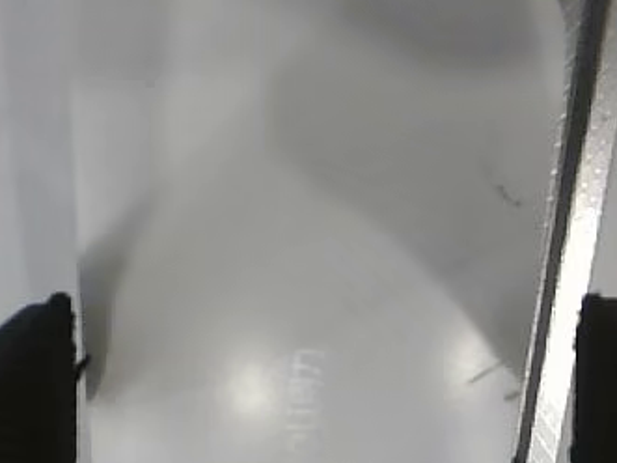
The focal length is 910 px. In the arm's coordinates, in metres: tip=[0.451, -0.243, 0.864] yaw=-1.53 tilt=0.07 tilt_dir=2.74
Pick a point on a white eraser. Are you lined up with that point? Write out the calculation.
White eraser: pixel (315, 280)
Spot straight below the gripper: (320, 336)
Gap right in the picture ≈ -0.001 m
Gap up in the picture ≈ 0.008 m
Picture right, in the arm's axes = (cos(yaw), sin(yaw)) = (cos(-1.53), sin(-1.53)) = (0.041, -0.999)
Picture up, in the arm's axes = (-sin(yaw), cos(yaw)) = (0.999, 0.041)
Move = gap right * picture right + gap up * picture up = -0.001 * (0.041, -0.999) + 0.008 * (0.999, 0.041) = (0.008, 0.001) m
Goal = tip + move = (0.451, -0.243) + (0.008, 0.001) = (0.459, -0.242) m
Distance to move = sqrt(0.008^2 + 0.001^2) = 0.008 m
Lined up (within 0.02 m)? 0.008 < 0.02, so yes
